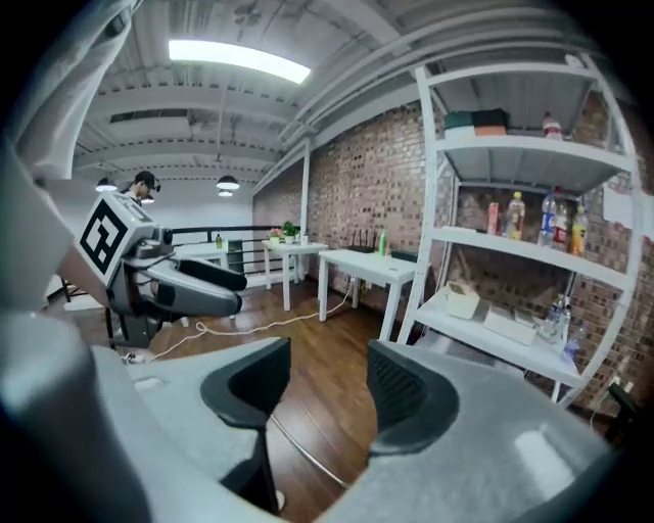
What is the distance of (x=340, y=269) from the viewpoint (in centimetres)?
130.1

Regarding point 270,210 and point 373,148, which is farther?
point 270,210

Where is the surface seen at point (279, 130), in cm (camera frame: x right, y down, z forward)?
(-93.9, -255.7, 241.1)

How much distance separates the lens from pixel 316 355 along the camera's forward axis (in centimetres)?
111.0

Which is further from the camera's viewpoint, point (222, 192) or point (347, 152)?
point (222, 192)

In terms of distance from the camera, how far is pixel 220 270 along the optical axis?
18.9 centimetres

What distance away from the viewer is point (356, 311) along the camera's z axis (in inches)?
70.88

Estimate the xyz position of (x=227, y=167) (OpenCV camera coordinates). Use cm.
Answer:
(-320.7, -301.9, 398.8)

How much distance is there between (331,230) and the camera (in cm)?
217.7

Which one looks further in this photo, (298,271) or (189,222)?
(189,222)

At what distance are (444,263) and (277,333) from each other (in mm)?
1543

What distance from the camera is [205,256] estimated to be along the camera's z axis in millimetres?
1183

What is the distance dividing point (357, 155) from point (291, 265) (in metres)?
2.139

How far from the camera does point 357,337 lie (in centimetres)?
134.4

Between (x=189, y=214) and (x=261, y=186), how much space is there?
2730 mm

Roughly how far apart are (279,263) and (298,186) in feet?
5.238

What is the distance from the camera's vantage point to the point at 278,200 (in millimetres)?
3726

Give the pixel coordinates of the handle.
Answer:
[301,450]
